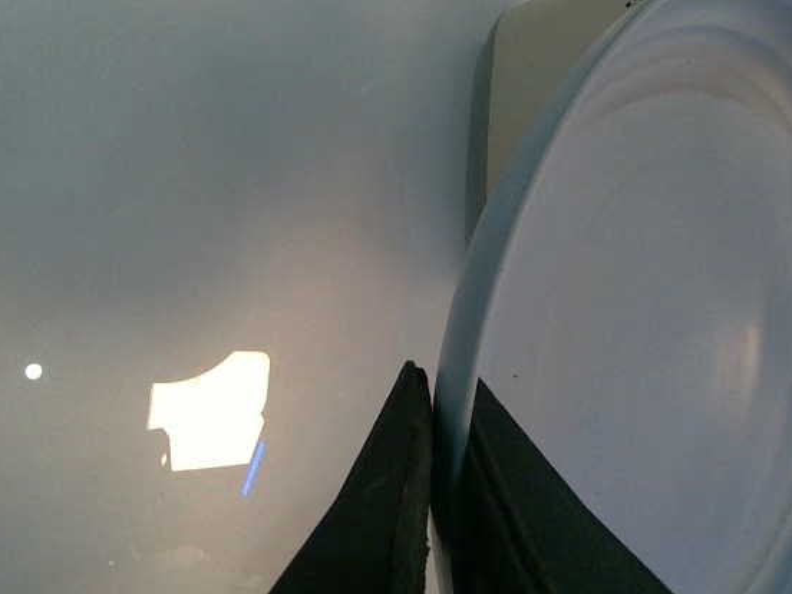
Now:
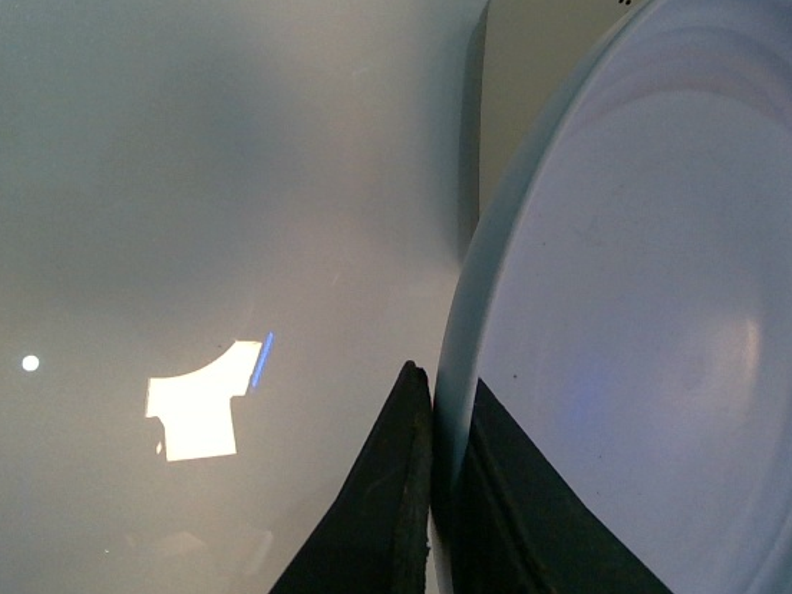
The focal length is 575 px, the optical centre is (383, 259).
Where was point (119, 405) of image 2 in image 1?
[128, 415]
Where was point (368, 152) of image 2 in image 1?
[375, 169]
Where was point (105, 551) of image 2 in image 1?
[110, 560]
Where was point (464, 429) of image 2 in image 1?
on the gripper
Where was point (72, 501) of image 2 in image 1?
[79, 509]
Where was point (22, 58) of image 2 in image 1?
[42, 76]
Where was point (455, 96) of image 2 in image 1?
[462, 115]
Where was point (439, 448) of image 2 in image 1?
on the gripper
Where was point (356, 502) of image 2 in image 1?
on the gripper
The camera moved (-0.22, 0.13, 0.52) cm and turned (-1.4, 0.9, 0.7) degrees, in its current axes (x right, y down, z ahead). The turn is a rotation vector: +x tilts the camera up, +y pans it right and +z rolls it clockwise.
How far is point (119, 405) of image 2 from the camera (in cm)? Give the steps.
Match in image 1: (128, 415)
Lens distortion: small
With the camera's turn undone = (128, 415) rotated by (1.4, -0.9, -0.7) degrees = (121, 404)
Shift in x = 121 − 119 = 2 px, too small to triangulate
Estimated depth ≈ 30.8 cm
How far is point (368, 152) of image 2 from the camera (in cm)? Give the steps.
Match in image 1: (375, 169)
Lens distortion: small
With the camera's turn undone = (375, 169) rotated by (1.4, -0.9, -0.7) degrees = (365, 155)
Shift in x = 365 − 368 = -3 px, too small to triangulate
Estimated depth ≈ 40.4 cm
